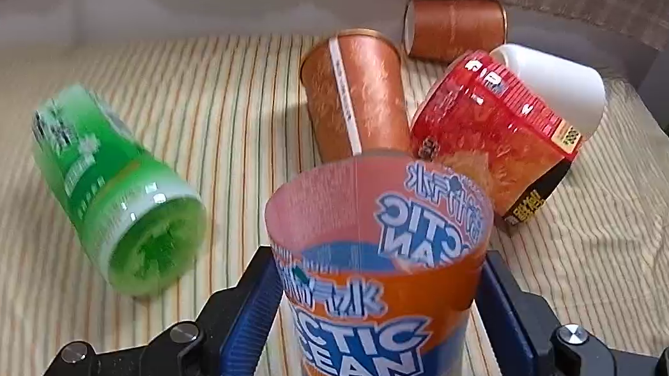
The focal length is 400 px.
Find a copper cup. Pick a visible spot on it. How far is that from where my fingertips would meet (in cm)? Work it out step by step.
Where the fingertips would meet: pixel (374, 261), depth ≈ 13.1 cm
Copper cup: pixel (349, 75), depth ≈ 23.2 cm
Forward = object depth - fingertip depth = 23.2 - 13.1 = 10.1 cm
Right of the fingertips ≈ -1.5 cm
Down from the fingertips ≈ -8.5 cm
Straight-line distance = √(forward² + right² + down²) = √(10.1² + (-1.5)² + (-8.5)²) = 13.3 cm
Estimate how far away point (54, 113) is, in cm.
16.6
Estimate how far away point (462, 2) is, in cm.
33.4
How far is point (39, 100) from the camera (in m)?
0.227
